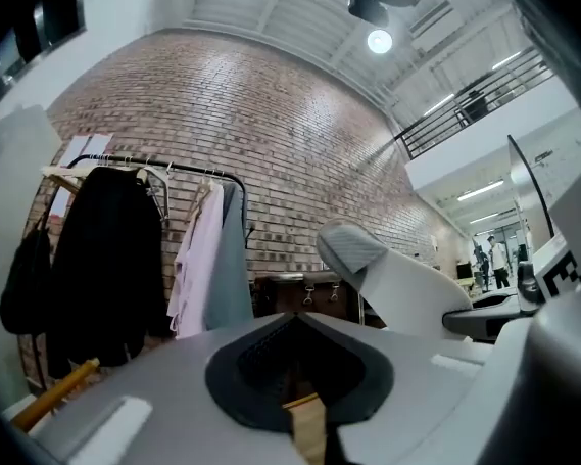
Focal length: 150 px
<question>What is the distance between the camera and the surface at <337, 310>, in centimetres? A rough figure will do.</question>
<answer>51 cm</answer>
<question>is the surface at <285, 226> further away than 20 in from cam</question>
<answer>yep</answer>
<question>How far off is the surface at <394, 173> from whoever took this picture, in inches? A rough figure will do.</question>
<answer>87 in</answer>
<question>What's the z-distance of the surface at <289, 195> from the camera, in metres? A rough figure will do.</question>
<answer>1.09 m</answer>
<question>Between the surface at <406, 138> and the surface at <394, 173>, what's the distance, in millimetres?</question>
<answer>1985 mm</answer>
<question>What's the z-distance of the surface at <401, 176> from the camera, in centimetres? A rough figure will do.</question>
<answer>235 cm</answer>
